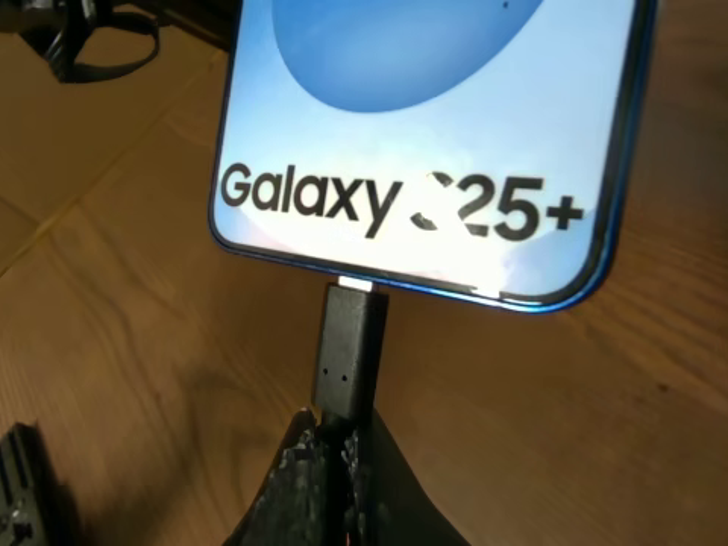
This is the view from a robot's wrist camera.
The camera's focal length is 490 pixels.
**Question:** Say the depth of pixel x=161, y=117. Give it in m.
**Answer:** Its depth is about 0.808 m.

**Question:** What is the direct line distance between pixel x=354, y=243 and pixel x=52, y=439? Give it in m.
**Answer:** approx 0.551 m

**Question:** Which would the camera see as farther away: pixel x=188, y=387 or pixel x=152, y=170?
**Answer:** That's pixel x=152, y=170.

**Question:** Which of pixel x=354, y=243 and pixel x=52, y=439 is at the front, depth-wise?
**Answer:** I'd say pixel x=354, y=243.

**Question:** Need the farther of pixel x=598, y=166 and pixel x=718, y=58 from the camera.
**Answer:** pixel x=718, y=58

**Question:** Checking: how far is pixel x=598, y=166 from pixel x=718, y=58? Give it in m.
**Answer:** 0.454 m

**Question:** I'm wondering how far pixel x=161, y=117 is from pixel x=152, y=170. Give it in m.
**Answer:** roughly 0.144 m

